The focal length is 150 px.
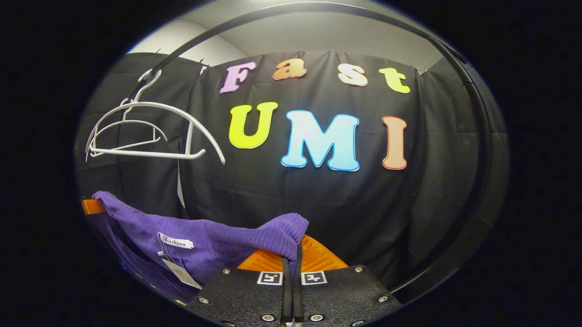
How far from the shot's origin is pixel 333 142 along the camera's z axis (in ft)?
2.175

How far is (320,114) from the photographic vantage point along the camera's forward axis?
68.0 centimetres

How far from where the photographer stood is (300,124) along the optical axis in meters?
0.697

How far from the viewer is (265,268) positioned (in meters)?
0.076

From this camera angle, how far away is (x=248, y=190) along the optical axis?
73.6 centimetres

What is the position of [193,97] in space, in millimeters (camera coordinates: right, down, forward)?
(-800, -638, 853)

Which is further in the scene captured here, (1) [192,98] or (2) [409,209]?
(1) [192,98]

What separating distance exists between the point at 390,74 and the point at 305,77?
1.875ft

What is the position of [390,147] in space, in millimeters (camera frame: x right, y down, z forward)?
(489, -110, 596)

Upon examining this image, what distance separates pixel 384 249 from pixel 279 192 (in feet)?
2.753

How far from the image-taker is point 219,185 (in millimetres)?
775

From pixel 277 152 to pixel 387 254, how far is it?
1062 mm

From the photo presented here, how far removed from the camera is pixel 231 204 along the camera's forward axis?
0.756 meters

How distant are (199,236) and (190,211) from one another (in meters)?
0.979

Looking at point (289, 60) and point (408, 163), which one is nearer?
point (408, 163)

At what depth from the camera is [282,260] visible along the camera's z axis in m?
0.087

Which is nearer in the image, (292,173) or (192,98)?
(292,173)

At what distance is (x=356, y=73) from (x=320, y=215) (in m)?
0.945

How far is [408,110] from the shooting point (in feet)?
1.853

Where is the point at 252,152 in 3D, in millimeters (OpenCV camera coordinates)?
(-209, -85, 741)

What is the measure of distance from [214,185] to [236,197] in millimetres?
175
